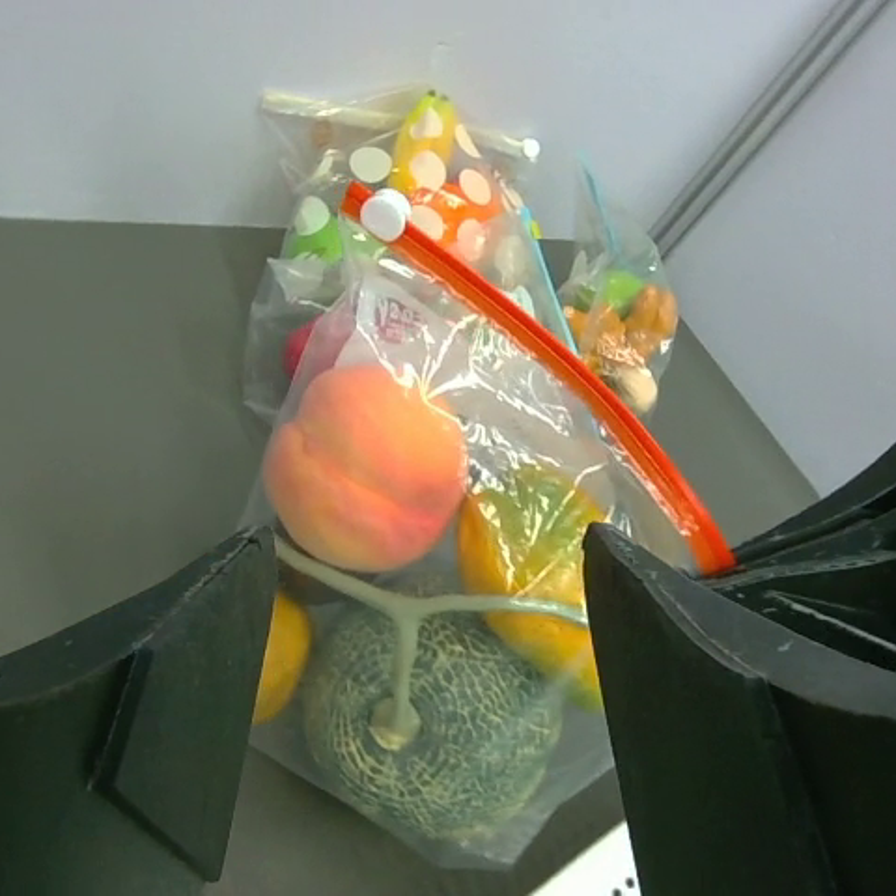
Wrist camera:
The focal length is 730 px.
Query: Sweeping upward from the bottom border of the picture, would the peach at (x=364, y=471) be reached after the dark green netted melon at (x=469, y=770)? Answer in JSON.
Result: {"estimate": "yes"}
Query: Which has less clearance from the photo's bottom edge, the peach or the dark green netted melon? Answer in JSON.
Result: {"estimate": "the dark green netted melon"}
